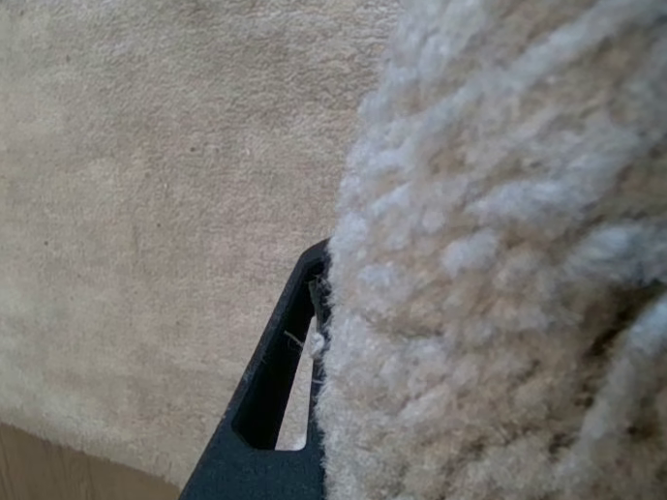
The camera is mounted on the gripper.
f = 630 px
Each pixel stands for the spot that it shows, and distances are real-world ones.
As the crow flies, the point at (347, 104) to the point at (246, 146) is 0.086m.
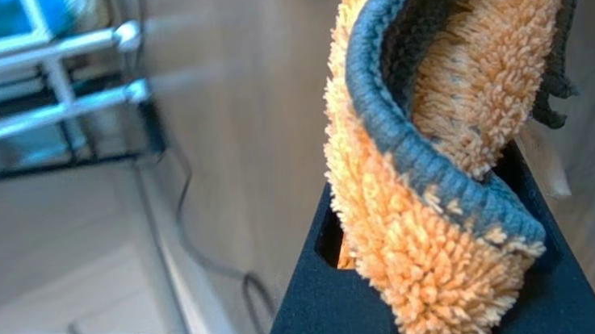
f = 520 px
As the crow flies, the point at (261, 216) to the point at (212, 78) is 0.192m.
